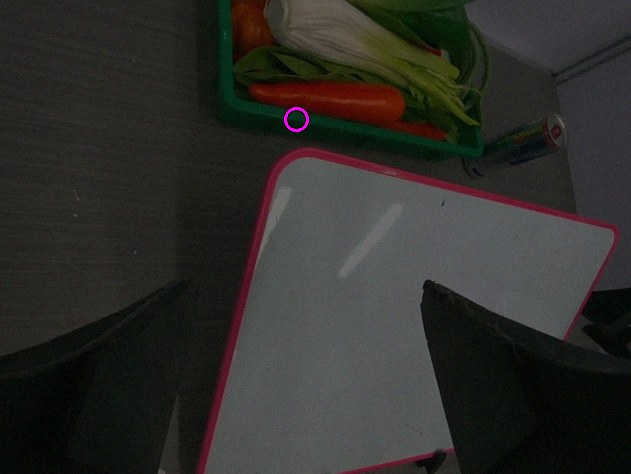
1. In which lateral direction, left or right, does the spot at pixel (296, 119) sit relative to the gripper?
left
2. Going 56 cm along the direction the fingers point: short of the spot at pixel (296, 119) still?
no
